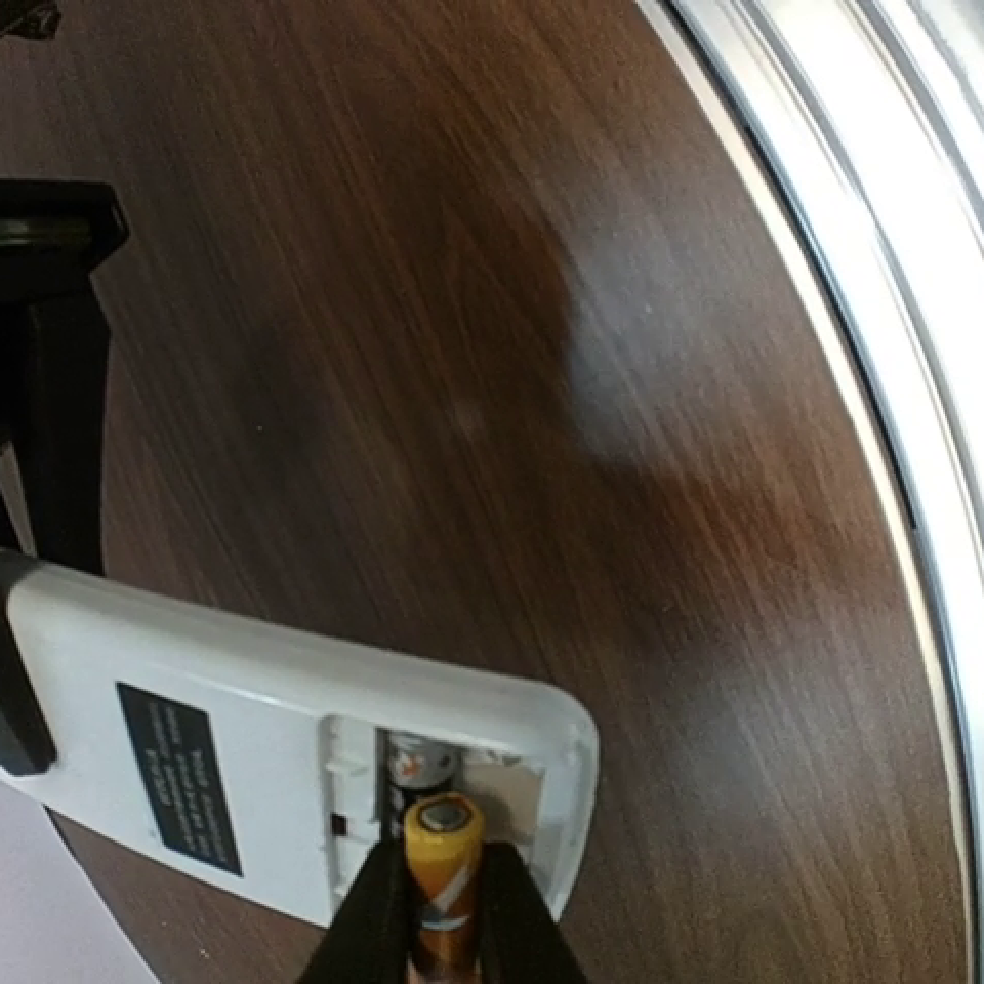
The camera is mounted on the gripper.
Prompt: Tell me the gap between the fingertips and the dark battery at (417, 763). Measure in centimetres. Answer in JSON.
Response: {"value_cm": 2.3}

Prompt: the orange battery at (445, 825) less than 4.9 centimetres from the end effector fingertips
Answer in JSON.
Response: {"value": true}

